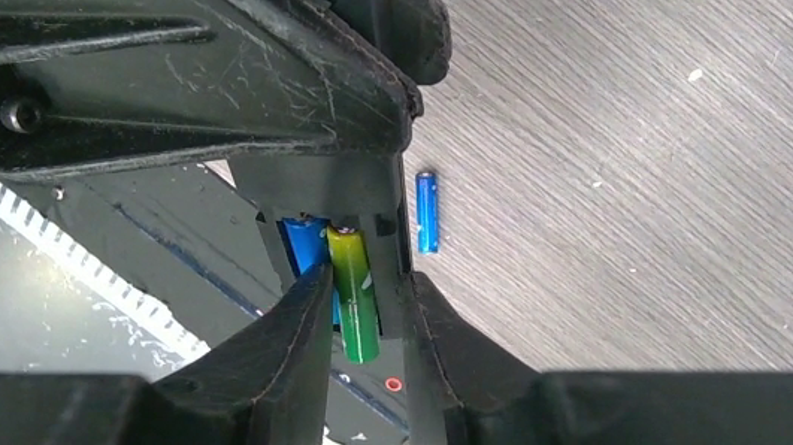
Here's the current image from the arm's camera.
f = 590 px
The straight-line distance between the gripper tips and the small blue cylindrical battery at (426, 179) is 14.3 centimetres.
